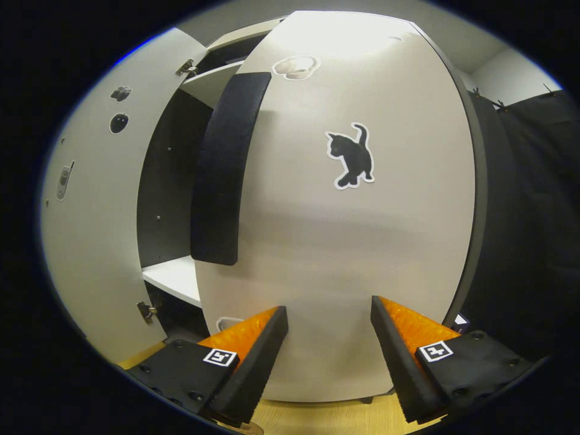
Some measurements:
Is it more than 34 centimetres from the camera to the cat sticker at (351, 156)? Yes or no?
No
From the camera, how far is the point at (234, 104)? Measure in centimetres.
About 12.1 centimetres from the camera.
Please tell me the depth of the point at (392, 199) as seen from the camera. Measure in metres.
The point at (392, 199) sits about 0.138 metres away.
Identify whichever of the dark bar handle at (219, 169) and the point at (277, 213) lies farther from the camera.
The more distant is the point at (277, 213).
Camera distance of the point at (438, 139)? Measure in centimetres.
I'd say 12.7 centimetres.
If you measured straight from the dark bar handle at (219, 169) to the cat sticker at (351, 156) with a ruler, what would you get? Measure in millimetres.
Approximately 100 millimetres.
